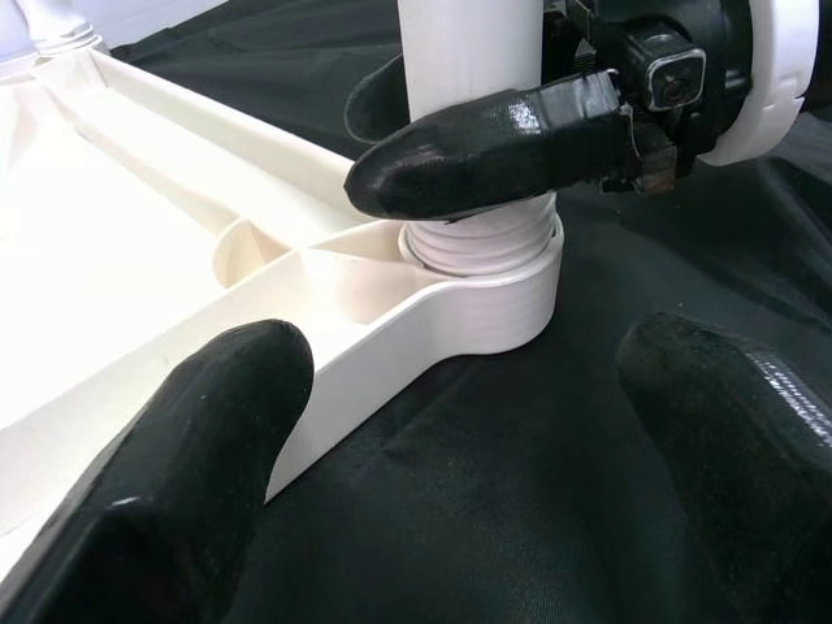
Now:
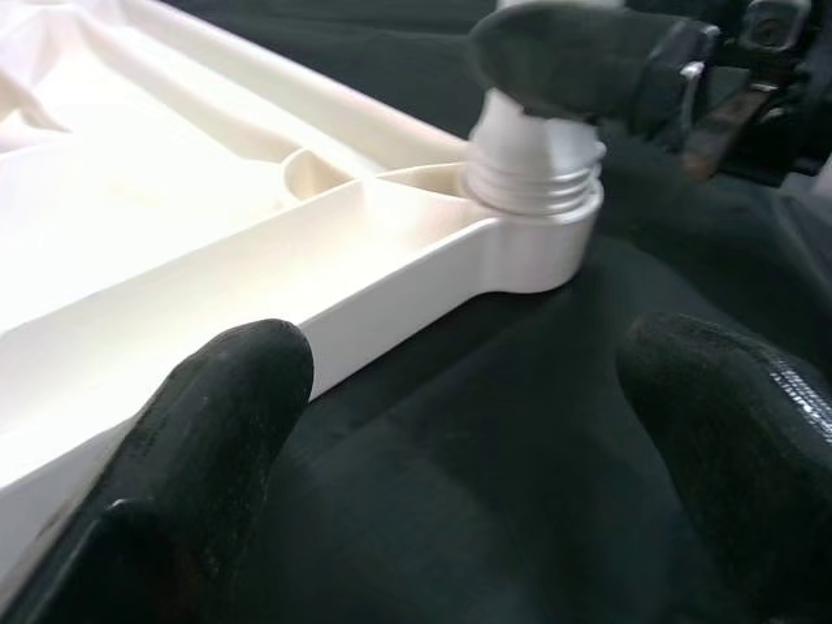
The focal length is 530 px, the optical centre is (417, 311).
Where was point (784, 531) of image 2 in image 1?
on the gripper
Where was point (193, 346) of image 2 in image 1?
hidden
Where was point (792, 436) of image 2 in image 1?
on the gripper
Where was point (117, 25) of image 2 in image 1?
[91, 86]
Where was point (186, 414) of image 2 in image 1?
on the gripper
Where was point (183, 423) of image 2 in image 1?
on the gripper
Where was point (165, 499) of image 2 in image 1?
on the gripper
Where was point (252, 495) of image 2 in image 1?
on the gripper
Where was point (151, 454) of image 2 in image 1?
on the gripper
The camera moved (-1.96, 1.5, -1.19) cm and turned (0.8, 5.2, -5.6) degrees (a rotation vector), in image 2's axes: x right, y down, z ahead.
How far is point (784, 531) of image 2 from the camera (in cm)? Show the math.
In image 1: it moves with the camera, so can't triangulate
Estimated depth ≈ 5.2 cm
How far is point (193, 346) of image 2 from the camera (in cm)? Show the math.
In image 1: hidden, so can't triangulate
Estimated depth ≈ 8.8 cm
